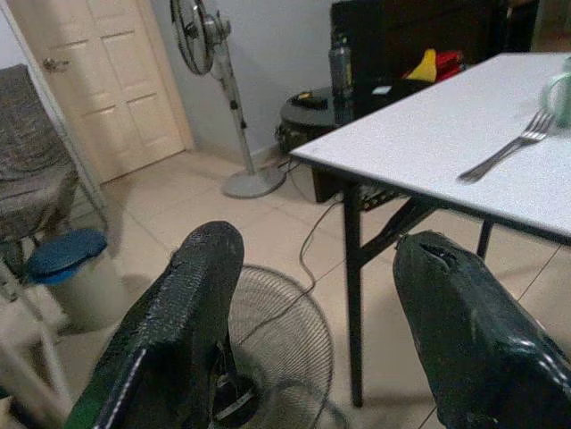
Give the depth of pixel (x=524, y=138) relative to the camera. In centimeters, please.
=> 46.7 centimetres
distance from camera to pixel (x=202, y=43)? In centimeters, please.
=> 152.8 centimetres
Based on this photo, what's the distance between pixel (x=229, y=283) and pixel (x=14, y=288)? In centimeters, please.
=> 125.0 centimetres
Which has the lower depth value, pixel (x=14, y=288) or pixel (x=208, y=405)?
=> pixel (x=208, y=405)
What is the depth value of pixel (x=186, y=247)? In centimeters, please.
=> 8.1 centimetres
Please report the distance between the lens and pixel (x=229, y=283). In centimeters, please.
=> 8.4 centimetres
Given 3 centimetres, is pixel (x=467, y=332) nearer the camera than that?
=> no
